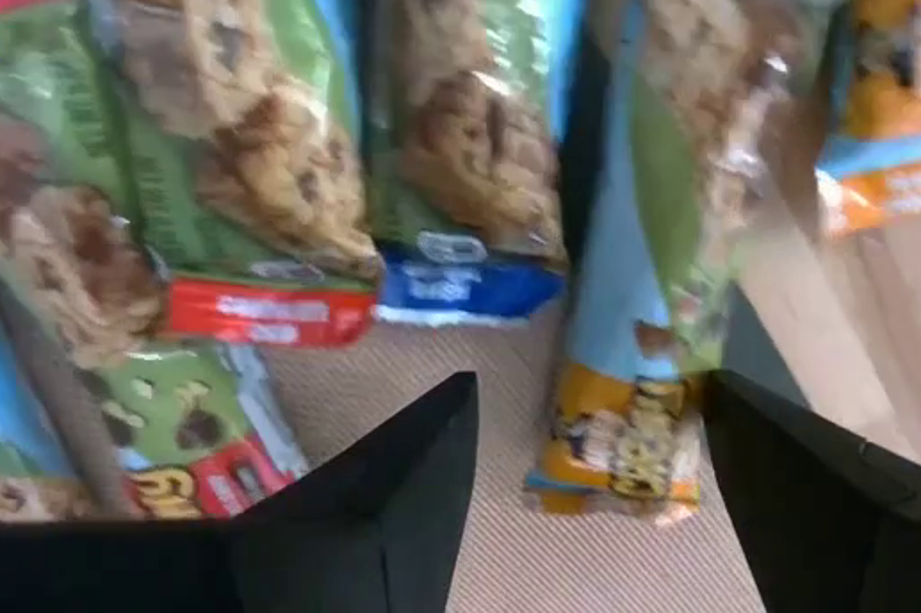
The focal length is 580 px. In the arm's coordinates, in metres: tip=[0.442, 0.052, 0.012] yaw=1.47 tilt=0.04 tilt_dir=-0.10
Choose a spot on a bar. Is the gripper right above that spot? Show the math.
Bar: pixel (627, 444)
Where the gripper would land: (592, 393)
Offset right in the picture: about 0.007 m
Offset up in the picture: about -0.010 m
Picture right, in the arm's axes = (cos(yaw), sin(yaw)) = (cos(1.47), sin(1.47)) = (0.101, 0.995)
Picture up, in the arm's axes = (-sin(yaw), cos(yaw)) = (-0.995, 0.101)
Move = offset right * picture right + offset up * picture up = 0.007 * (0.101, 0.995) + (-0.010) * (-0.995, 0.101) = (0.011, 0.006) m
Target = tip + move = (0.442, 0.052) + (0.011, 0.006) = (0.453, 0.058) m
Distance to move = sqrt(0.011^2 + 0.006^2) = 0.013 m
Lined up (within 0.02 m)? 0.013 < 0.02, so yes
